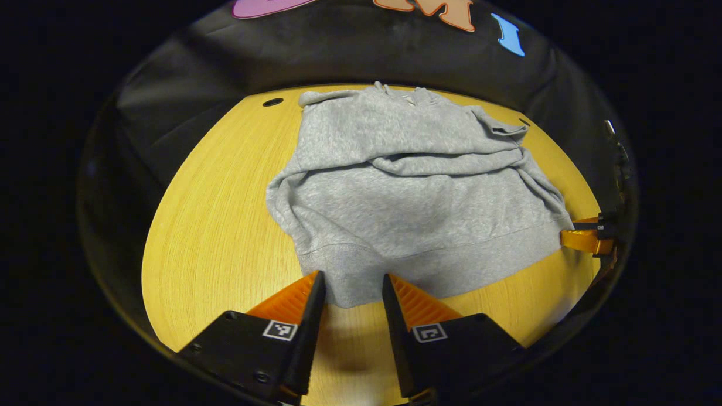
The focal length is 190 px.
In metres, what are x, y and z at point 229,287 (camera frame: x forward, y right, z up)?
(0.125, -0.122, -0.090)

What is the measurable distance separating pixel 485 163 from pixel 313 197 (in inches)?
8.27

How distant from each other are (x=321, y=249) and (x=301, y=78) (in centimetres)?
55.8

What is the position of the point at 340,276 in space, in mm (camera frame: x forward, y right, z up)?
(131, -15, -63)

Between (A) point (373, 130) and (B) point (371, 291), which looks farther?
(A) point (373, 130)

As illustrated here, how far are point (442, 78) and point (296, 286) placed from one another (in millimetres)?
667

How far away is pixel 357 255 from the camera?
140mm

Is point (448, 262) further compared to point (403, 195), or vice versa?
point (403, 195)

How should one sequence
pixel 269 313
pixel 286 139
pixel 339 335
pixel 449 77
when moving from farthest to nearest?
pixel 449 77 > pixel 286 139 > pixel 339 335 > pixel 269 313

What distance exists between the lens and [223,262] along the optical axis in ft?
0.458

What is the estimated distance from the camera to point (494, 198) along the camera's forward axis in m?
0.179

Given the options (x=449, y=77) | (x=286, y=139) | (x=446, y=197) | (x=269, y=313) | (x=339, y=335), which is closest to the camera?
(x=269, y=313)

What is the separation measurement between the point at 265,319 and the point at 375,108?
9.88 inches

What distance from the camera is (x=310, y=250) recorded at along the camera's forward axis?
5.65 inches

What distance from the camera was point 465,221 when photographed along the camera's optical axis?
6.47 inches

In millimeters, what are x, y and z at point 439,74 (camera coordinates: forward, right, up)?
(410, 246, 449)

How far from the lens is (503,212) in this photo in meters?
0.167

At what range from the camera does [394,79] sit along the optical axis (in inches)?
17.32

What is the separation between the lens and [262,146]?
24.9 centimetres

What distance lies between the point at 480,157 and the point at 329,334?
0.269 meters

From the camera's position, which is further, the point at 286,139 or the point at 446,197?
the point at 286,139

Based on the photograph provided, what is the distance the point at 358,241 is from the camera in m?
0.147

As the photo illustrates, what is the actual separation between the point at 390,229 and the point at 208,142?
0.397 m
